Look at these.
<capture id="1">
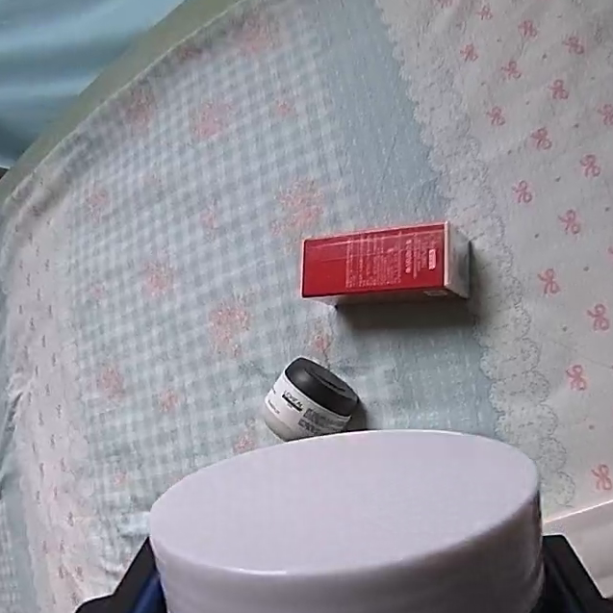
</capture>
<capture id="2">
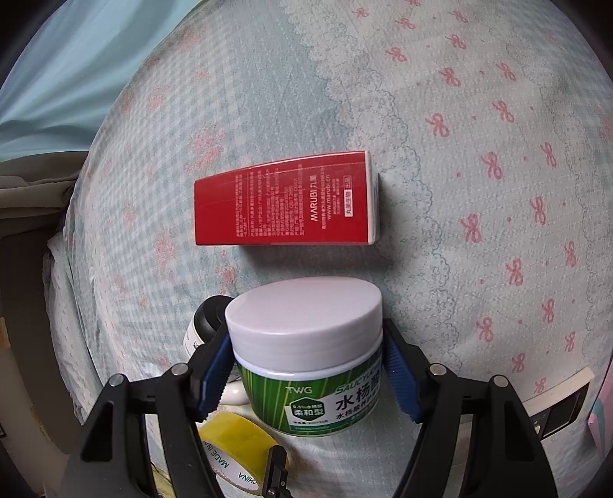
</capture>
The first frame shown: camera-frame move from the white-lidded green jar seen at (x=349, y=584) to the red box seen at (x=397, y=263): 27 mm right, 104 mm up and 288 mm forward
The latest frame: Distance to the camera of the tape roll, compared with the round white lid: farther.
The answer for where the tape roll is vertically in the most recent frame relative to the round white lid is down.
